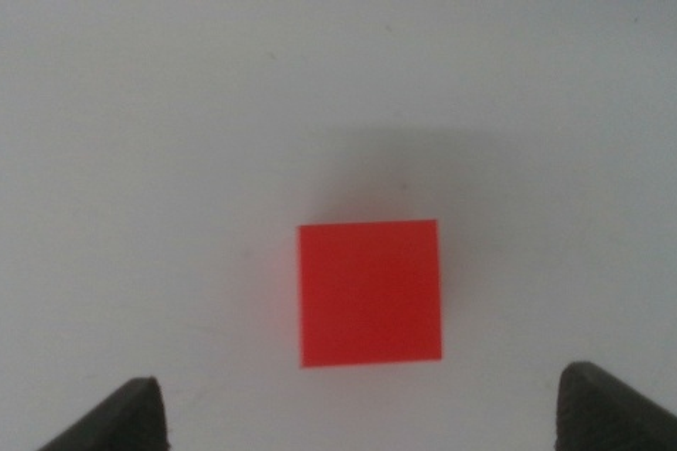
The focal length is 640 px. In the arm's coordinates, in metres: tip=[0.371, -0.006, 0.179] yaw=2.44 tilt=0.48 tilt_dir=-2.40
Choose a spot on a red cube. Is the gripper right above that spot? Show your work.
Red cube: pixel (371, 292)
Where the gripper would land: (344, 368)
Offset right in the picture ~ 0.011 m
Offset up in the picture ~ 0.026 m
Picture right, in the arm's axes = (cos(yaw), sin(yaw)) = (cos(2.44), sin(2.44)) = (-0.764, 0.645)
Picture up, in the arm's axes = (-sin(yaw), cos(yaw)) = (-0.645, -0.764)
Move = offset right * picture right + offset up * picture up = 0.011 * (-0.764, 0.645) + 0.026 * (-0.645, -0.764) = (-0.025, -0.013) m
Goal = tip + move = (0.371, -0.006) + (-0.025, -0.013) = (0.346, -0.019) m
Length of the move = sqrt((-0.025)**2 + (-0.013)**2) = 0.028 m
Lined up (within 0.02 m)? 0.028 >= 0.02, so no
